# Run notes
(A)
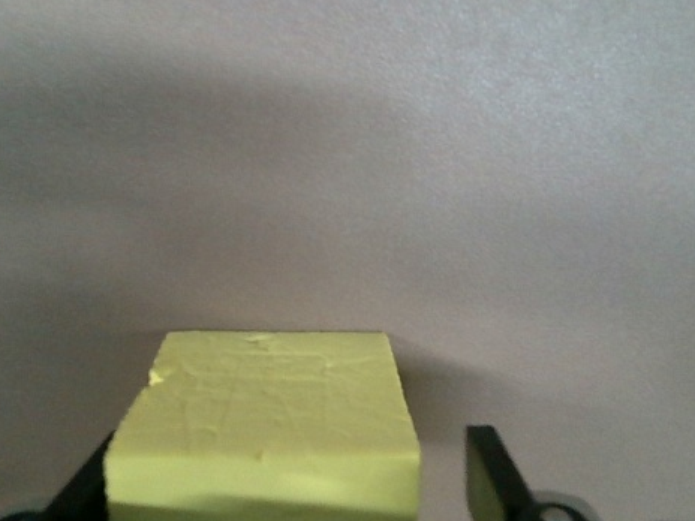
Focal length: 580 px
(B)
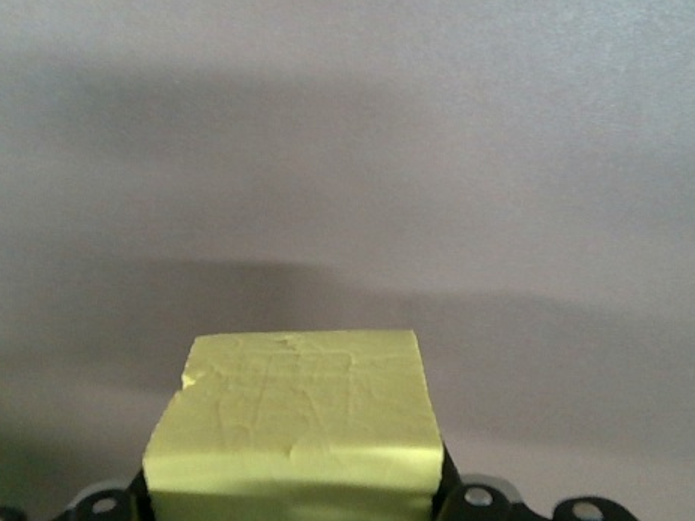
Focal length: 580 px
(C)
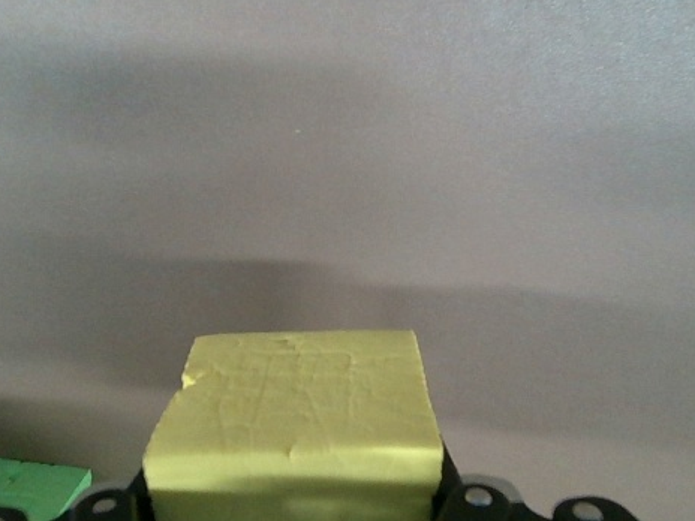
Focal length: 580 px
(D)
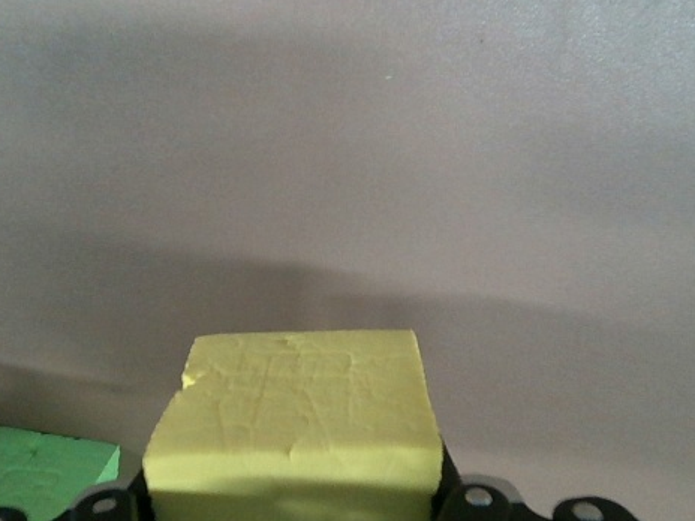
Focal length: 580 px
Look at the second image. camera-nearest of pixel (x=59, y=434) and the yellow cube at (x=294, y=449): yellow cube at (x=294, y=449)
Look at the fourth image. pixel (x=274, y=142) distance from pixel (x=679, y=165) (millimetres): 145
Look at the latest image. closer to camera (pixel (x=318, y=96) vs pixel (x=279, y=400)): pixel (x=279, y=400)
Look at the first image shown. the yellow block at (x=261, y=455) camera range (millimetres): 114
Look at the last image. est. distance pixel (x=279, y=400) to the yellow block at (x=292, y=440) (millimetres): 16
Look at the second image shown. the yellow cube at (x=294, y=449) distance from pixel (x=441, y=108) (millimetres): 151
